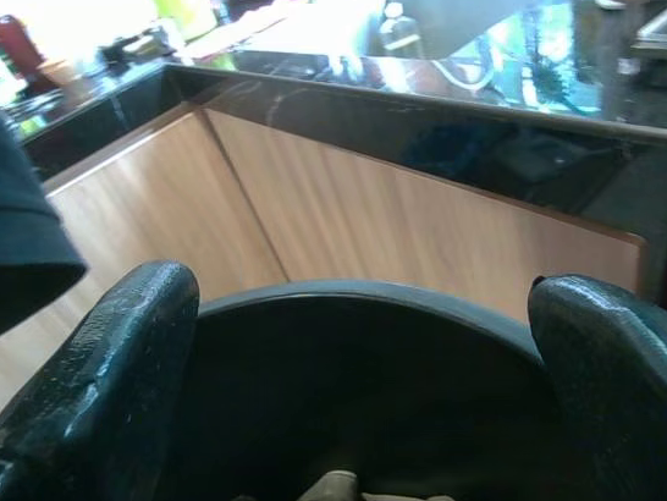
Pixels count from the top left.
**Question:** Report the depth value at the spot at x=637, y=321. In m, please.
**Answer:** 0.07 m or so.

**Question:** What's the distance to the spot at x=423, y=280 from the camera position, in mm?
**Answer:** The depth is 776 mm.

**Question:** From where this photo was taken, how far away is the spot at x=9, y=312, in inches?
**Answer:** Its depth is about 9 in.

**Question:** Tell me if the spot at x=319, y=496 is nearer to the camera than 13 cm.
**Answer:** No.

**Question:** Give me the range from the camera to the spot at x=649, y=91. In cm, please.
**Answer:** 37 cm from the camera.

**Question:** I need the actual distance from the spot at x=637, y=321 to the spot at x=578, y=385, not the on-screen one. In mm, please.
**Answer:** That's roughly 18 mm.

